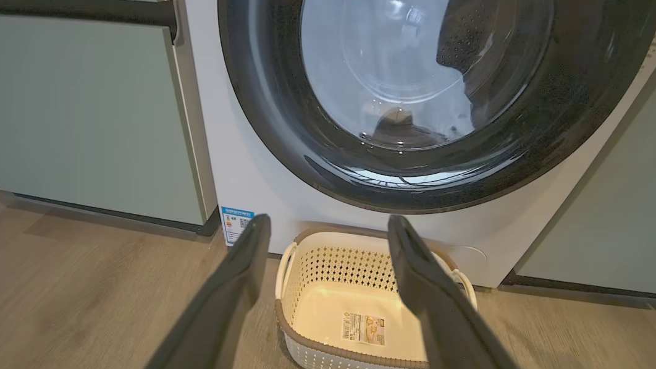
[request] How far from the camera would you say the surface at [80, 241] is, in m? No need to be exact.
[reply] I'd estimate 0.68 meters.
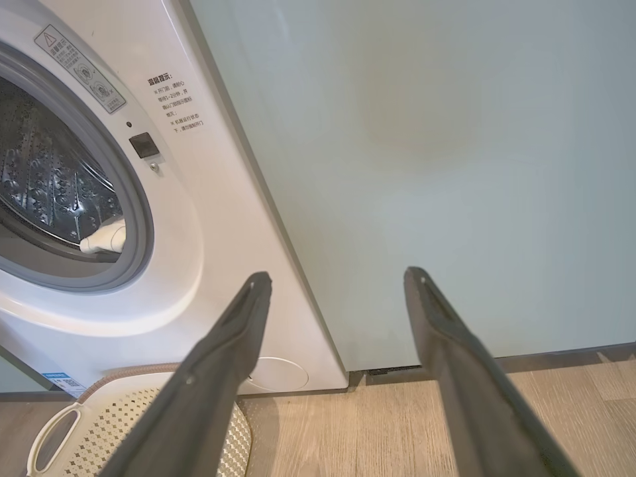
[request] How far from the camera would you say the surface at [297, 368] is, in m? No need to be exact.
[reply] I'd estimate 0.49 meters.
